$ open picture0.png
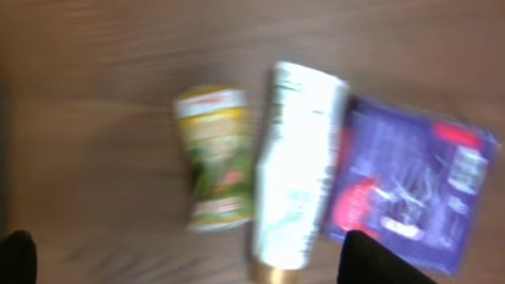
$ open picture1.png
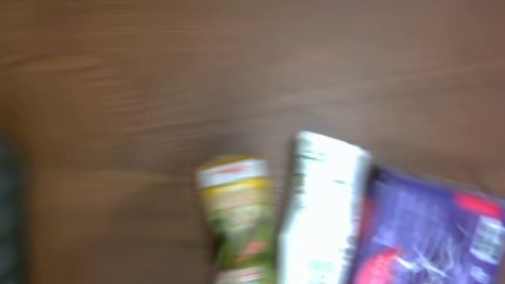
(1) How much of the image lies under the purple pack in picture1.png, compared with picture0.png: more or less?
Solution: less
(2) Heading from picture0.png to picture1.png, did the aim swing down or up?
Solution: up
